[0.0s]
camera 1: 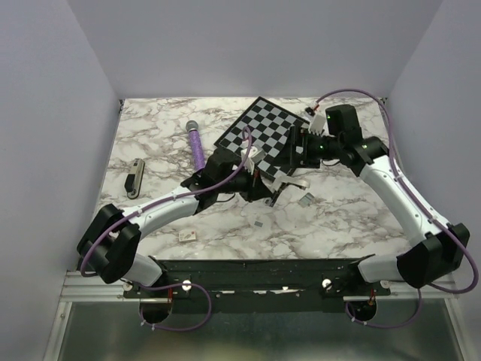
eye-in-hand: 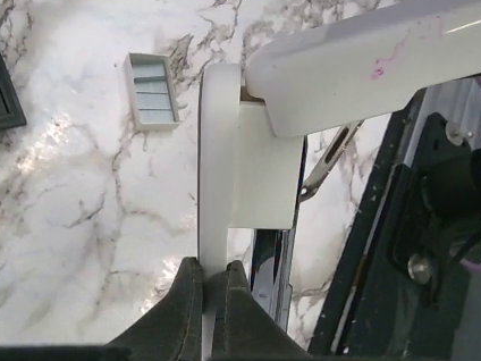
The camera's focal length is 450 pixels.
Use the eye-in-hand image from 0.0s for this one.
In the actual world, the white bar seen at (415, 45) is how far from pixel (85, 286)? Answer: 9.1 inches
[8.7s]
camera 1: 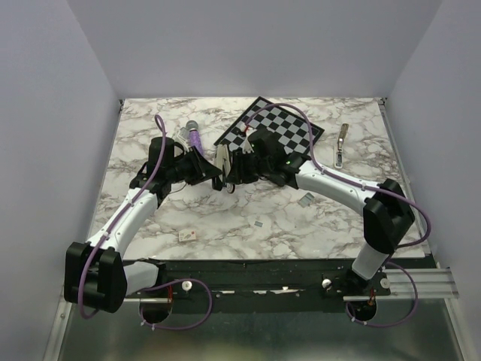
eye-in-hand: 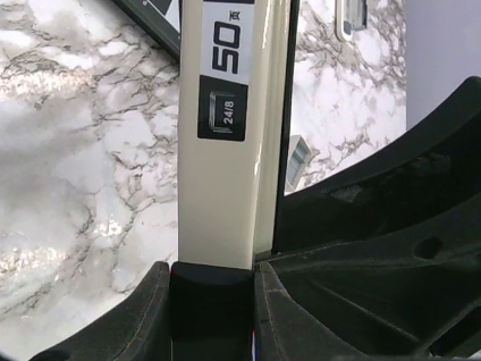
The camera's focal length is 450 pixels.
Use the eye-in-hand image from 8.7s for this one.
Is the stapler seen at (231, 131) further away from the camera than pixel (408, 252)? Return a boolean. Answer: False
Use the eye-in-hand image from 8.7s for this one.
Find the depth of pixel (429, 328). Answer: 6.3 inches
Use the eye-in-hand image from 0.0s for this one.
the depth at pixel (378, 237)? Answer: 16.1 inches
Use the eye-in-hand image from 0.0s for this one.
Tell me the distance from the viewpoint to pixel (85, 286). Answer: 10.5 inches
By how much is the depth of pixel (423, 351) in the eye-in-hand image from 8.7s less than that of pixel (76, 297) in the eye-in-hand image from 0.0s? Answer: 3.9 inches
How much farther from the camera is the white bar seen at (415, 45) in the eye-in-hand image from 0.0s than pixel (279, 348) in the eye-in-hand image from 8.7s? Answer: 1.1 inches
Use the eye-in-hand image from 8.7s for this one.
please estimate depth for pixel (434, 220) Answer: 5.8 inches
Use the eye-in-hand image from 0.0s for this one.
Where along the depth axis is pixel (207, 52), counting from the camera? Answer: 14.5 inches
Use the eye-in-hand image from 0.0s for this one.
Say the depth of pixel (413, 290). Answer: 16.2 inches
